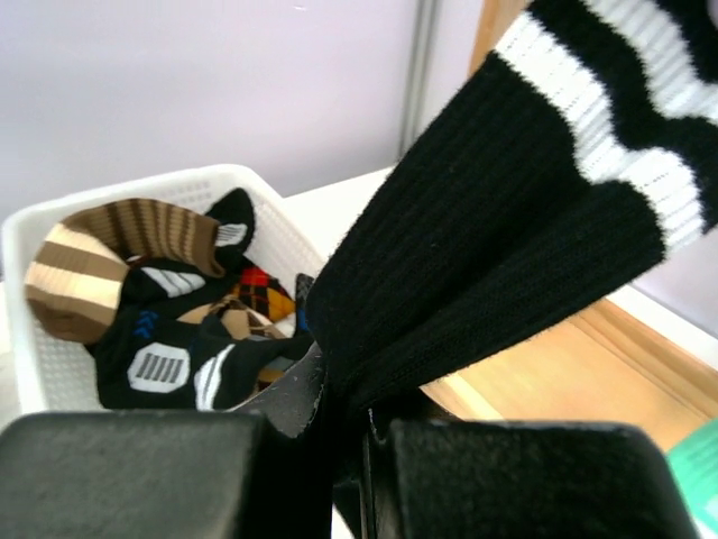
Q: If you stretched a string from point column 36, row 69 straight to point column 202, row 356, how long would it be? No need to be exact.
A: 41 cm
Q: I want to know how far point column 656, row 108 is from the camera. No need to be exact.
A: 6 cm
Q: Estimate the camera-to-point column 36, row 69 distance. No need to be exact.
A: 49 cm
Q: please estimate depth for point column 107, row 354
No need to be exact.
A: 37 cm
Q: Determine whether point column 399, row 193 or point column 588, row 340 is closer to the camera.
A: point column 399, row 193
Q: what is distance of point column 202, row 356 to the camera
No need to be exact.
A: 34 cm
